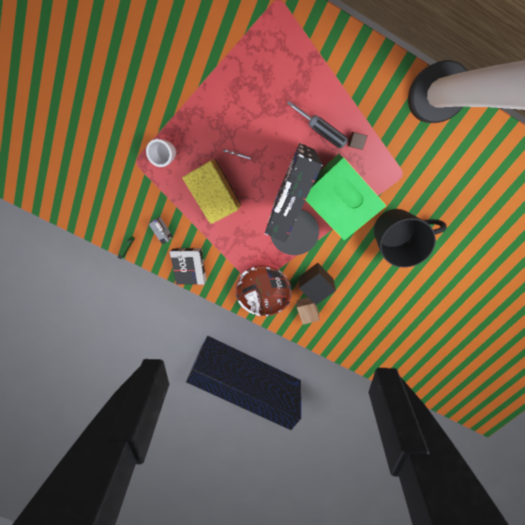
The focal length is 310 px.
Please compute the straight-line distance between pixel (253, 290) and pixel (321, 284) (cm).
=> 16.2 cm
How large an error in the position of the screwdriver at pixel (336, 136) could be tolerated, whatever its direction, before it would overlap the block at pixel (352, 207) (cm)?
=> 0.9 cm
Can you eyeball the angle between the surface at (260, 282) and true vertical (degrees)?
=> 90 deg
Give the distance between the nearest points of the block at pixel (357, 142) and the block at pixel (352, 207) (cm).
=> 1.9 cm
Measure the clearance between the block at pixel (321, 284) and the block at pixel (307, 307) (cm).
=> 0.9 cm
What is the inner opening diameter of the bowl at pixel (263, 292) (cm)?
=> 11.5 cm
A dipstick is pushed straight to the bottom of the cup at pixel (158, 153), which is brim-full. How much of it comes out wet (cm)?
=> 3.1 cm
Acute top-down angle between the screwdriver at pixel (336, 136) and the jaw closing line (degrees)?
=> 32 deg
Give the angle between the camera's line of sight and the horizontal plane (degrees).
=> 65 deg
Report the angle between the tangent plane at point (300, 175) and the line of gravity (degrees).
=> 90 deg
